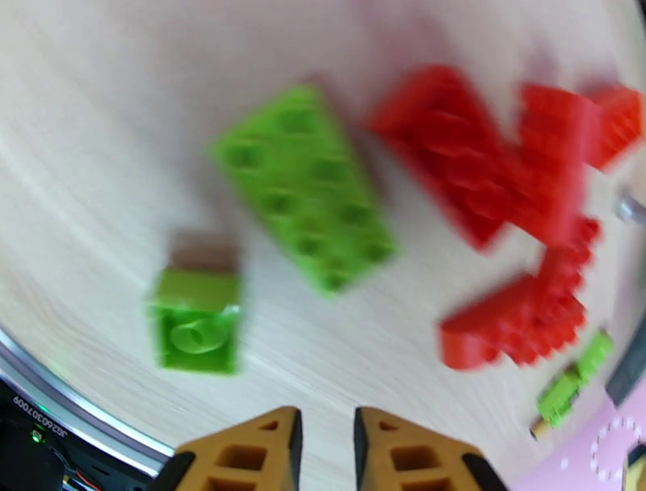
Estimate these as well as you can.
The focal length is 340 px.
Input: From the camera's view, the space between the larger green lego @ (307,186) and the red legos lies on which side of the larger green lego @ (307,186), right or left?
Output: right
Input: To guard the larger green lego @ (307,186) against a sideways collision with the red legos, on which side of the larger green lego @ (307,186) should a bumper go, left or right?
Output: right
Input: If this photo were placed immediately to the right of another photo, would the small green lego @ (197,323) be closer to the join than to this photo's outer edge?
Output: yes
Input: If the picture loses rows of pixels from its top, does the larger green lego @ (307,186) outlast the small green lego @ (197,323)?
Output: no
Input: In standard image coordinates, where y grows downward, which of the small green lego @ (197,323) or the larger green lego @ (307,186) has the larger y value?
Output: the small green lego
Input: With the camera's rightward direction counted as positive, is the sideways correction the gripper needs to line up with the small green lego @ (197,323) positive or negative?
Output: negative
